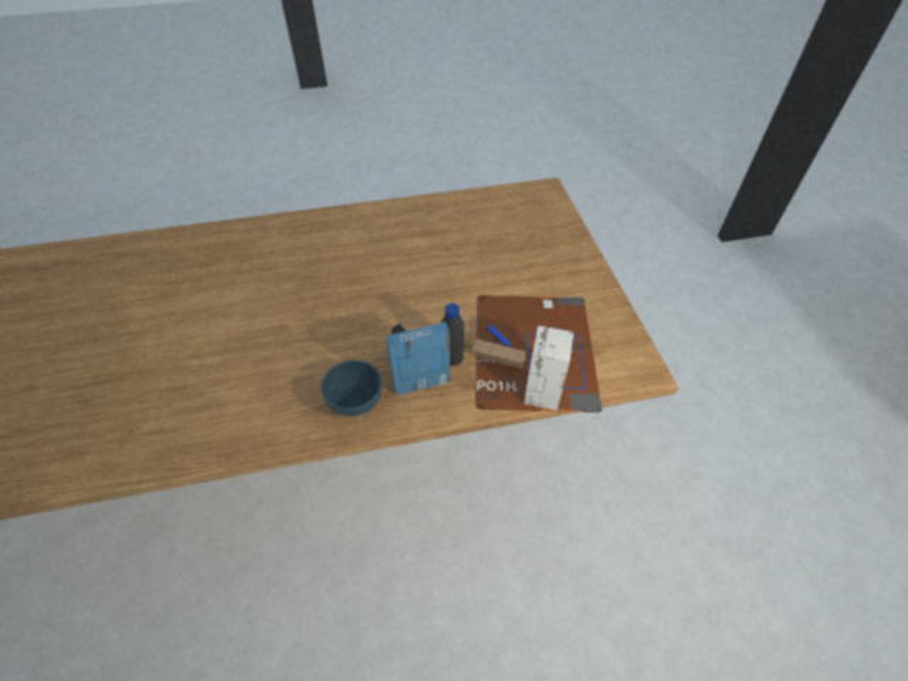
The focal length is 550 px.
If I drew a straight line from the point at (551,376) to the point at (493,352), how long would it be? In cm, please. 18.3
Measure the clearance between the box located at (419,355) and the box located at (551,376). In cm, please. 15.9
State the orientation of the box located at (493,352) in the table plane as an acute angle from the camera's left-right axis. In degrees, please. 19
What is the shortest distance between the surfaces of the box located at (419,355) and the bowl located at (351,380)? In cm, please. 2.3
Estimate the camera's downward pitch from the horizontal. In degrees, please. 50
